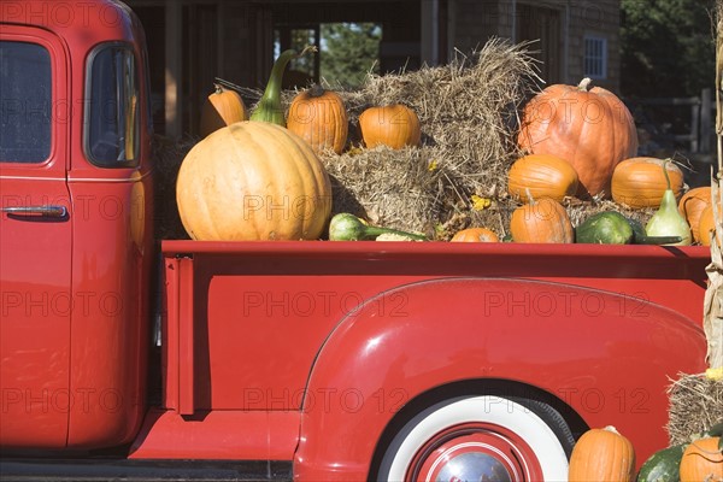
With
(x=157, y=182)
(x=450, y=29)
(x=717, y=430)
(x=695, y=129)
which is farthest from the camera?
(x=695, y=129)

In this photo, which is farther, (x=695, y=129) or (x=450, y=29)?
(x=695, y=129)

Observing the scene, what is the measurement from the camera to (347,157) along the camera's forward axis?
4871 mm

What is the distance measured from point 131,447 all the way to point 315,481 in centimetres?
74

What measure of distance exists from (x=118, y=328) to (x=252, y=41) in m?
12.0

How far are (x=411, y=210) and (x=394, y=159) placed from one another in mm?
302

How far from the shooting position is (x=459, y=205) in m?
4.90

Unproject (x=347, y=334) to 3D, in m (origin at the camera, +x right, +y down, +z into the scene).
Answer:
(-0.05, 0.35, 3.71)

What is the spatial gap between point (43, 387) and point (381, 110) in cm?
228

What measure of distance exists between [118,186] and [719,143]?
93.9 inches

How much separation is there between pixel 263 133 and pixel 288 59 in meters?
0.81

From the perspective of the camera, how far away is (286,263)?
373cm

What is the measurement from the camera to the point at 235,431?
3779 millimetres

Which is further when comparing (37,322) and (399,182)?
(399,182)

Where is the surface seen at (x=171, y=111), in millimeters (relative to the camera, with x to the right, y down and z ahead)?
(-2094, -1429, 10867)

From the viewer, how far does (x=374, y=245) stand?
143 inches

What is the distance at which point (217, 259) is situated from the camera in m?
3.73

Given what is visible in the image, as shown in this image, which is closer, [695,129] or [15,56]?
[15,56]

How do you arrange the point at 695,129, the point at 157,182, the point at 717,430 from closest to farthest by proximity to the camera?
1. the point at 717,430
2. the point at 157,182
3. the point at 695,129

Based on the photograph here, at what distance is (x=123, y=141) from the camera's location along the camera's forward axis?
383cm

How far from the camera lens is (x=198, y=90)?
1520 cm

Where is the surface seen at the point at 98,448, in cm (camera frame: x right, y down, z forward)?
(-103, 81, 384)

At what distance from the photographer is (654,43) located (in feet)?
84.5
